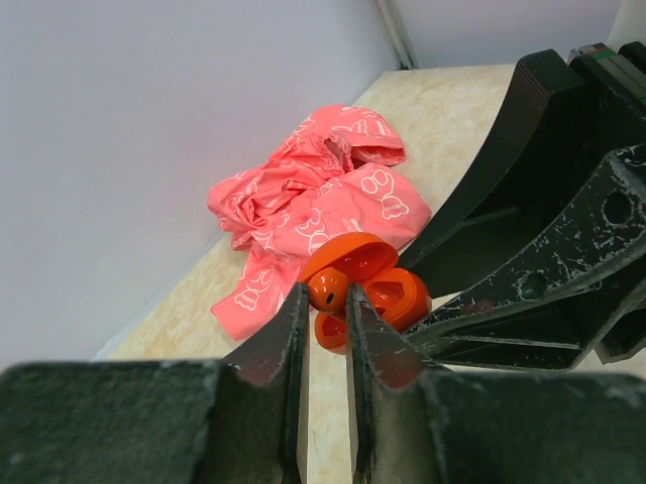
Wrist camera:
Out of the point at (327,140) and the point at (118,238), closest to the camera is the point at (327,140).
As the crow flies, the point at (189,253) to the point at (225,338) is 0.23 meters.
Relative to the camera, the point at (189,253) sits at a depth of 0.69 meters.
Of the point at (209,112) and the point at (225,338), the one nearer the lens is the point at (225,338).
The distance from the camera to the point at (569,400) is 0.03 meters.
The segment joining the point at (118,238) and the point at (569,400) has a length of 0.68 meters.
